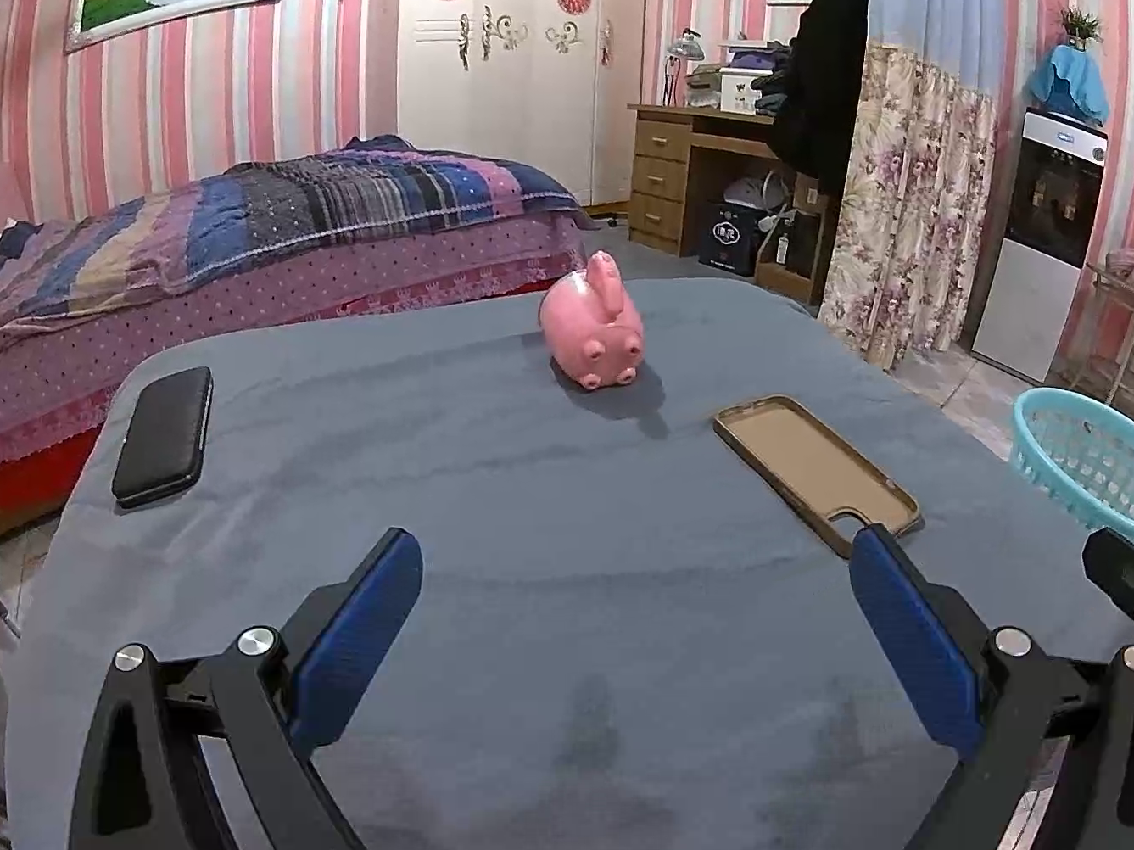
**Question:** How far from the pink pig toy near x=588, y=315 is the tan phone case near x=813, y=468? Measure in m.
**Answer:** about 0.192 m

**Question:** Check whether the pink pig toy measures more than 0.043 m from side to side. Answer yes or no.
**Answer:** yes

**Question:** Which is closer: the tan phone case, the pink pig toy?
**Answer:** the tan phone case

